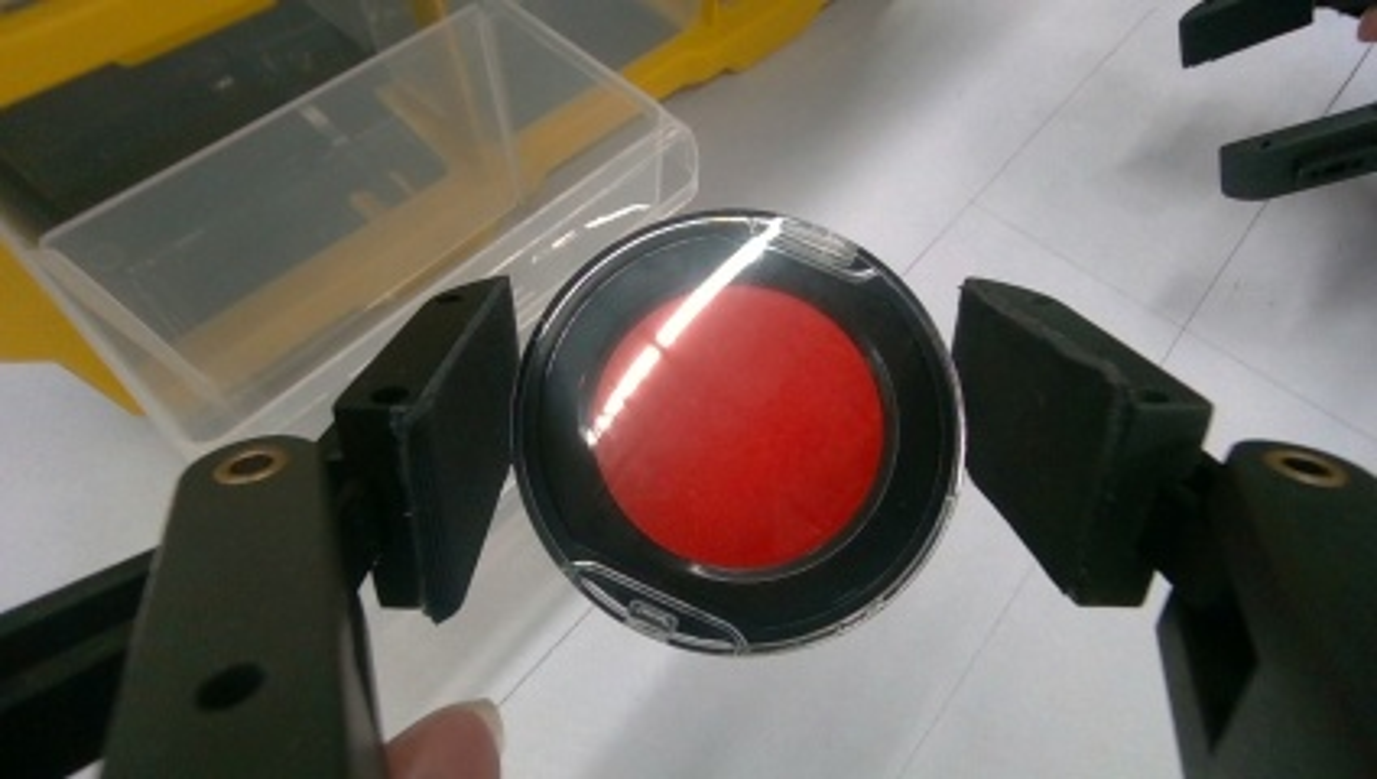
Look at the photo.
**The red disc at pixel x=732, y=433 — how wide is it in reality, in cm? Leave out the unit.**
3.7

**depth of the red disc at pixel x=732, y=433
Use cm. Leave out the unit.**
8.9

